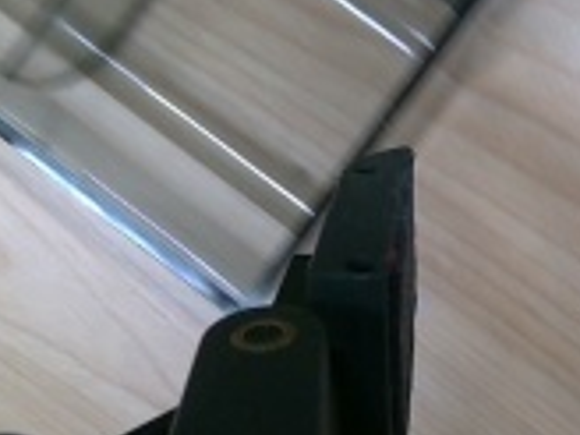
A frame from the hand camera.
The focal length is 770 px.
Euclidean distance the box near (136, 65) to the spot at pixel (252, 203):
1.5 inches
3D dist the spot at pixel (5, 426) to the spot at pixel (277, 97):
3.5 inches
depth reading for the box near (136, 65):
6.5 inches
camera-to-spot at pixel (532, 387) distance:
5.8 inches
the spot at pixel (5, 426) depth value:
6.9 inches
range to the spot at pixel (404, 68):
5.9 inches
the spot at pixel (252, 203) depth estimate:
6.3 inches
